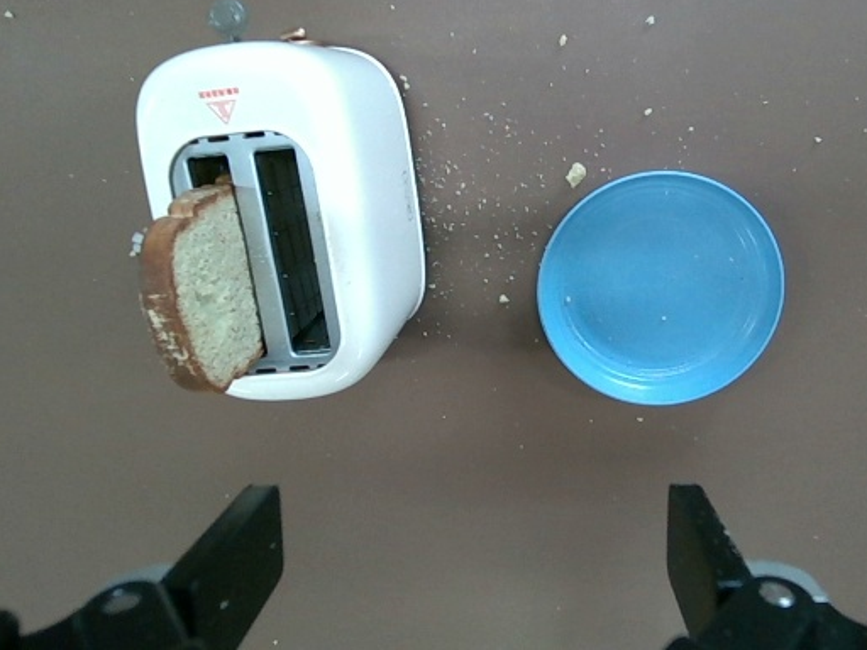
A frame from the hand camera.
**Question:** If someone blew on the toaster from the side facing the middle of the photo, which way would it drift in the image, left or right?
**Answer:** left

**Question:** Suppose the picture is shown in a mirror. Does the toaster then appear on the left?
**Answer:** no

